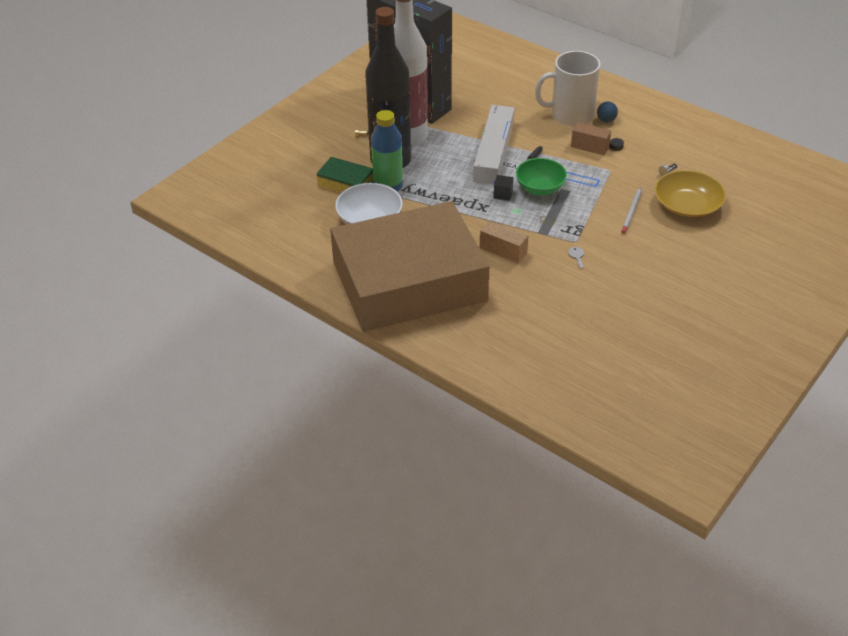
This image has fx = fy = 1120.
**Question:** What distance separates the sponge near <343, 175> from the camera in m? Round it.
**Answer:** The camera is 2.0 m from the sponge near <343, 175>.

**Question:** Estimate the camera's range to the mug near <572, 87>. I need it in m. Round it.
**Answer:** Maybe 2.1 m.

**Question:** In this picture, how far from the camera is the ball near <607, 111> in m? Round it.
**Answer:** About 2.1 m.

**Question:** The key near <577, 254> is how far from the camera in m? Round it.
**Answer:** Somewhere near 1.9 m.

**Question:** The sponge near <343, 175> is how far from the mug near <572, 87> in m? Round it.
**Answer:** Estimated: 0.5 m.

